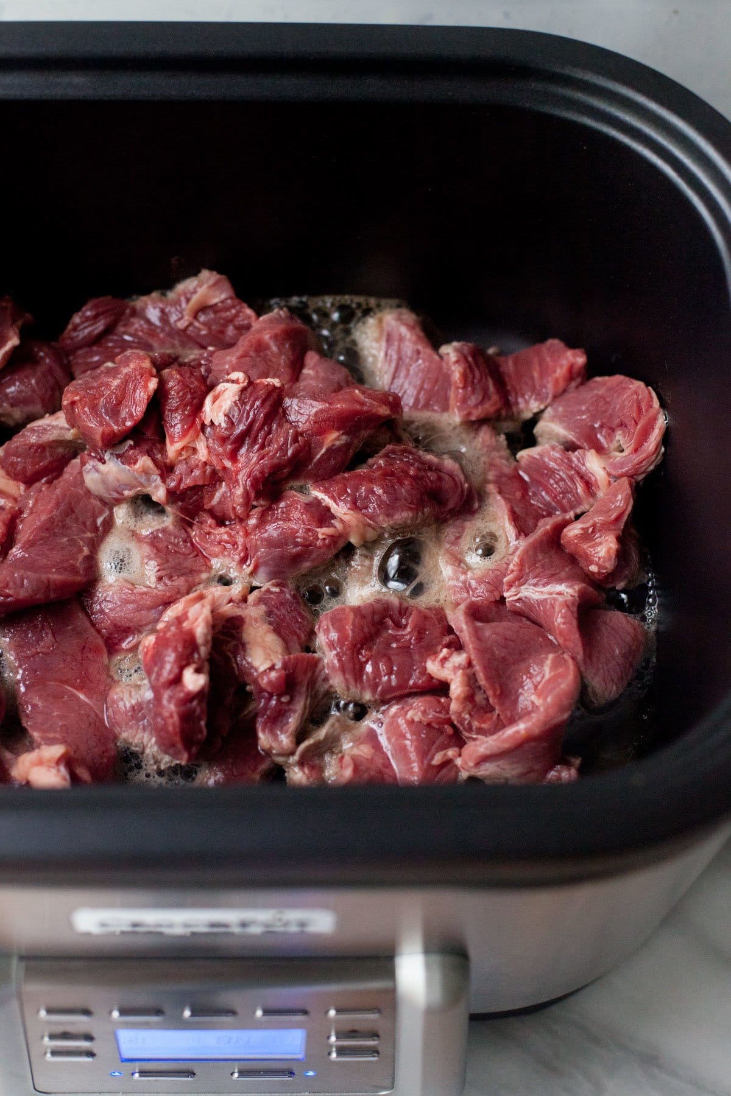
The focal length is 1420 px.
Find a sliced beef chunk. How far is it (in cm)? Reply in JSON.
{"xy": [158, 323], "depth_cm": 62.4}
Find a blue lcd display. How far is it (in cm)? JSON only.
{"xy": [211, 1046], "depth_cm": 46.6}
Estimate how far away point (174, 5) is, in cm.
63.4
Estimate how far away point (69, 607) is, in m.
0.558
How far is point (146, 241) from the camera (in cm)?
61.2
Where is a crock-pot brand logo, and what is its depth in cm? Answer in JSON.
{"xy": [201, 922], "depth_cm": 42.4}
